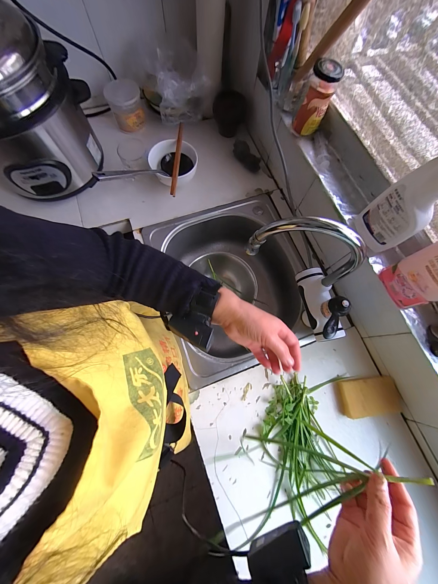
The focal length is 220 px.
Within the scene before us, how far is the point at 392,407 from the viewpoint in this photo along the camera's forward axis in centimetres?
50.5

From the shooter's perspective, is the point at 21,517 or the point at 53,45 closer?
the point at 21,517

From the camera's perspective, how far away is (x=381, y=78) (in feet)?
1.35

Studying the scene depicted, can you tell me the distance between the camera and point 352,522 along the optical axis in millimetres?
263

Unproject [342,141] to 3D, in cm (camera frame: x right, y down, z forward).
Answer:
(30.4, -37.0, 52.8)

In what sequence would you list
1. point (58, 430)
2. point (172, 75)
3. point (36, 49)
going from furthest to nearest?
point (172, 75) > point (36, 49) > point (58, 430)

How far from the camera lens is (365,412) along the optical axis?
491 mm

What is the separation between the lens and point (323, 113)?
1.679 ft

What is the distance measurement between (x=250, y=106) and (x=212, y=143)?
0.495 ft

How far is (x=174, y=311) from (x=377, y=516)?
329mm

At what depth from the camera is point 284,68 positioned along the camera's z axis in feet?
1.75

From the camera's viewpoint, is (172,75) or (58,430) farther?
(172,75)

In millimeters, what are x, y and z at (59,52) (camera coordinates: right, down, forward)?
(-327, -490, 440)

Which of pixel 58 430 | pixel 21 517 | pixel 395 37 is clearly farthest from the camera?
pixel 395 37

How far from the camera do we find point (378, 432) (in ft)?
1.64

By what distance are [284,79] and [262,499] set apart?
3.212 feet

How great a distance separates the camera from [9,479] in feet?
0.44

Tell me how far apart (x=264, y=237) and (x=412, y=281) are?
11.24 inches

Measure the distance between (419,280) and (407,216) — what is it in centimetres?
11.5

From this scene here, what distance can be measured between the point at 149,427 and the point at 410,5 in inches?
28.34

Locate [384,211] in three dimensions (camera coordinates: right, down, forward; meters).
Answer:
(0.319, -0.155, 0.416)

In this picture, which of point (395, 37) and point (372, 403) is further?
point (372, 403)

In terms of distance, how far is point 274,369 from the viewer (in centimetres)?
35.9
